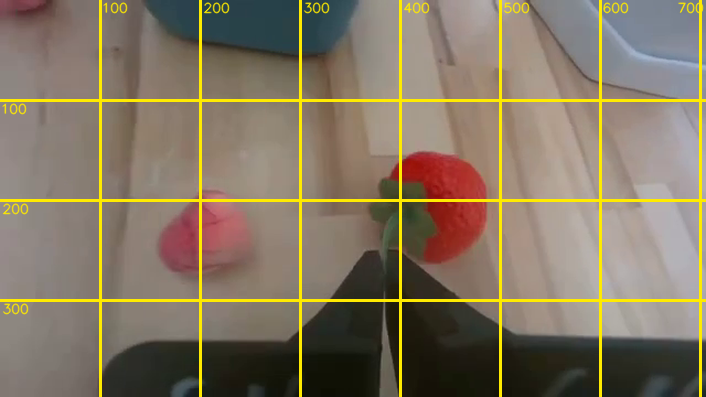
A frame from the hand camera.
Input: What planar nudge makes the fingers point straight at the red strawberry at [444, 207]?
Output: Right 2.0 cm and up 1.2 cm.
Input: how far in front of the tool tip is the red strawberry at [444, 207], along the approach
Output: 1.5 cm.
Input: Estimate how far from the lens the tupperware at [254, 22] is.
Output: 13.4 cm.
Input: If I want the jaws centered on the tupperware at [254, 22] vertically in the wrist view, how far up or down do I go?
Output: Up 7.1 cm.
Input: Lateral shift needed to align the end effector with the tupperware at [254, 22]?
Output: Left 4.7 cm.
